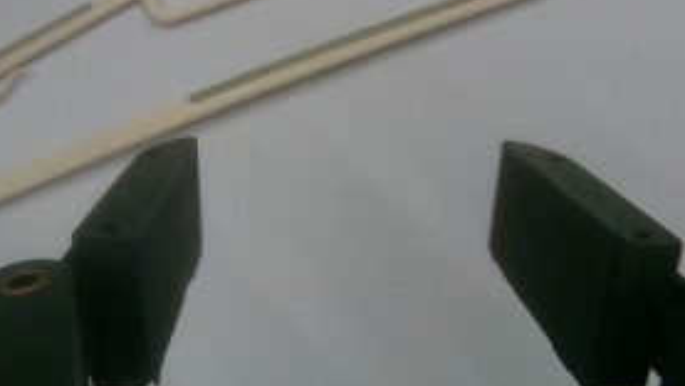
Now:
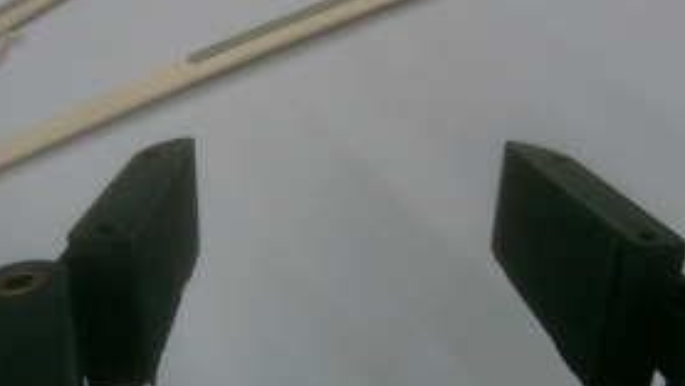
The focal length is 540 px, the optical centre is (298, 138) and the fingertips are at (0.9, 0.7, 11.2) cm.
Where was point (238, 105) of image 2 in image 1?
[235, 142]
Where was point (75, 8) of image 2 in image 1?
[81, 47]
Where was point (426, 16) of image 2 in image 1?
[412, 61]
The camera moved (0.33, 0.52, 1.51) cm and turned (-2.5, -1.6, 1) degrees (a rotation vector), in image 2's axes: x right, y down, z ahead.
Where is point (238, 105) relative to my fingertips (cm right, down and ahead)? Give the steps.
Same point in image 1: (235, 142)
Lens distortion: small
Corrected for the turn = (235, 142) rotated by (2.5, 1.6, -1) degrees = (250, 119)
Disparity in y = 119 - 105 = 14 px
Pixels from centre = 119 - 138 = -19 px
Depth = (focal length * move down - pixels from centre * move ahead) / disparity = (540 * 0.52 - (-19) * 1.51) / 14 = (280.8 - (-28.69)) / 14 = 309.49 / 14 = 22.1 cm
Right of the camera = (x - centre x) * depth / focal length = (238 - 298) * 22.1 / 540 = -2.5 cm
Down from the camera = (y - centre y) * depth / focal length = (105 - 138) * 22.1 / 540 = -1.4 cm
From the fingertips = (right, down, depth) - fingertips = (-2.5, -1.4, 22.1) - (0.9, 0.7, 11.2) = (-3.4, -2.1, 10.9) cm
Between the fingers? no
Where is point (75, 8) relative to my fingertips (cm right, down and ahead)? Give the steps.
Same point in image 1: (81, 47)
Lens distortion: small
Corrected for the turn = (81, 47) rotated by (2.5, 1.6, -1) degrees = (95, 27)
Disparity in x = 95 - 75 = 20 px
Pixels from centre = 95 - 298 = -203 px
Depth = (focal length * move right - pixels from centre * move ahead) / disparity = (540 * 0.33 - (-203) * 1.51) / 20 = (178.2 - (-306.53)) / 20 = 484.73 / 20 = 24.2 cm
Right of the camera = (x - centre x) * depth / focal length = (75 - 298) * 24.2 / 540 = -10.0 cm
Down from the camera = (y - centre y) * depth / focal length = (8 - 138) * 24.2 / 540 = -5.8 cm
From the fingertips = (right, down, depth) - fingertips = (-10.0, -5.8, 24.2) - (0.9, 0.7, 11.2) = (-10.9, -6.5, 13.0) cm
Between the fingers? no
